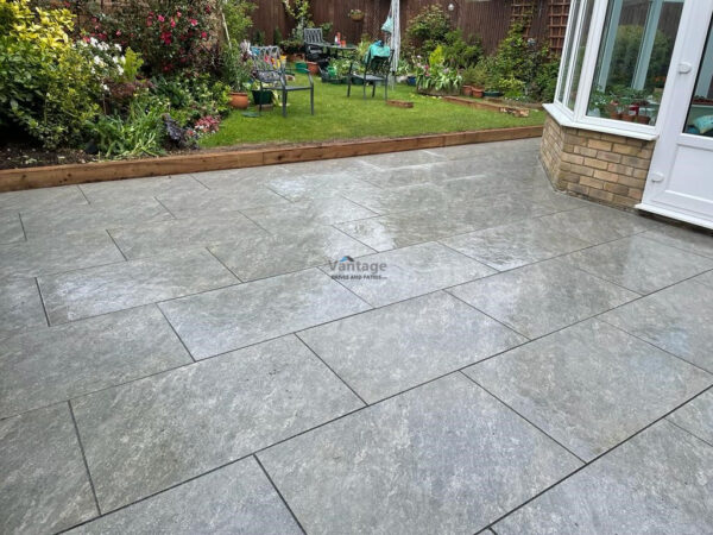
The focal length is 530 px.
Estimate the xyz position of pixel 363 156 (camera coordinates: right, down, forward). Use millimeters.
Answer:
(82, -1402, 6656)

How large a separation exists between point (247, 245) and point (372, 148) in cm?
338

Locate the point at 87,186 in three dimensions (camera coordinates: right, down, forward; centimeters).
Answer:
(-255, -77, 499)

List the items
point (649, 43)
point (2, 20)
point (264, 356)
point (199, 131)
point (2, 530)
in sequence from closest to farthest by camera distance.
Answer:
point (2, 530) < point (264, 356) < point (649, 43) < point (2, 20) < point (199, 131)

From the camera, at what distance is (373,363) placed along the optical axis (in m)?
2.49

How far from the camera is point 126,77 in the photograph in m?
6.25

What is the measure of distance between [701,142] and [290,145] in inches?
165

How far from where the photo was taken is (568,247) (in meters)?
4.01

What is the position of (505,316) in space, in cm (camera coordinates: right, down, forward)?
(84, 28, 296)

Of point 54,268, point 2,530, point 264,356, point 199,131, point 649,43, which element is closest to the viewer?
point 2,530

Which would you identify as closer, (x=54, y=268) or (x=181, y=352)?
(x=181, y=352)

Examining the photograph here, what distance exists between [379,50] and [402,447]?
371 inches

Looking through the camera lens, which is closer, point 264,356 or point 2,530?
point 2,530

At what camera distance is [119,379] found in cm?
229

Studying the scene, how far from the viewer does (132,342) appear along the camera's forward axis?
101 inches

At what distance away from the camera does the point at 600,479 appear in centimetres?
187

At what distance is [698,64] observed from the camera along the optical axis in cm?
420

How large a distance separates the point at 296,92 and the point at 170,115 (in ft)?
14.6

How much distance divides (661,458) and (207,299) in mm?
2324

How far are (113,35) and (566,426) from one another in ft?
23.9

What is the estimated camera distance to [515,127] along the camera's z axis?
826cm

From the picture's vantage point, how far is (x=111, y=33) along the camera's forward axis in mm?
6902

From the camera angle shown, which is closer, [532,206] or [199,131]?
[532,206]
